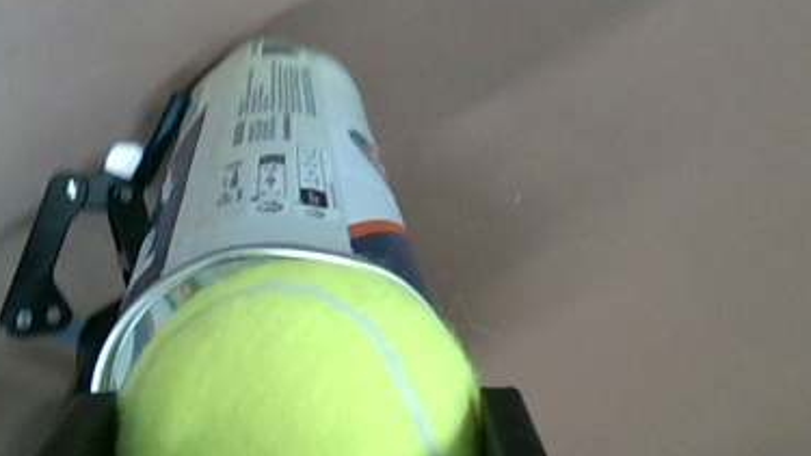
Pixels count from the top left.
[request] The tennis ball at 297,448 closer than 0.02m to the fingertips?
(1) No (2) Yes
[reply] 1
